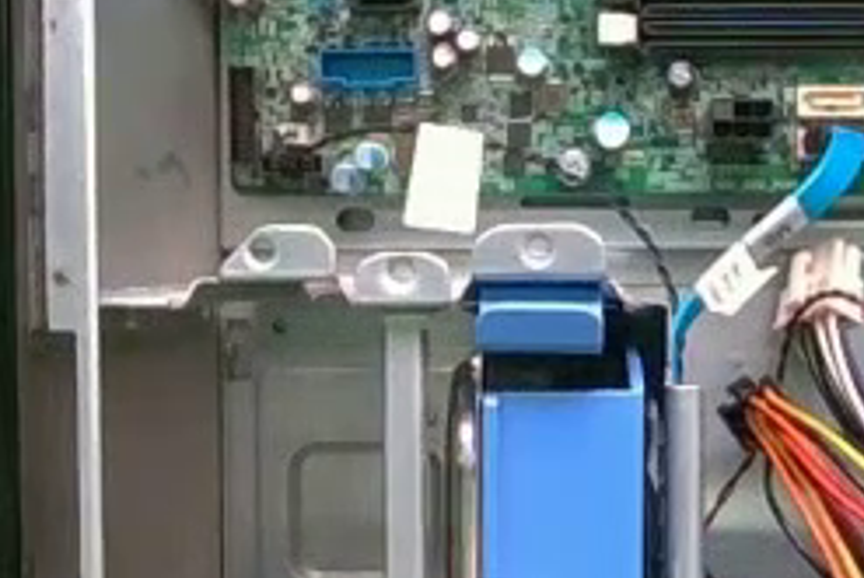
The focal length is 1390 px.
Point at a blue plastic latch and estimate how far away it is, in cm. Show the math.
Location: (526, 317)
Edge pixels: (477, 318), (603, 318)
Apparent size = 603 - 477 = 126 px
Actual size ~ 1.6 cm
Depth = focal length * actual size / apparent size = 1390 * 1.6 / 126 = 17.7 cm
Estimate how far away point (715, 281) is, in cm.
27.4
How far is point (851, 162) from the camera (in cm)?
27.9
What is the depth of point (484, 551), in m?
0.182
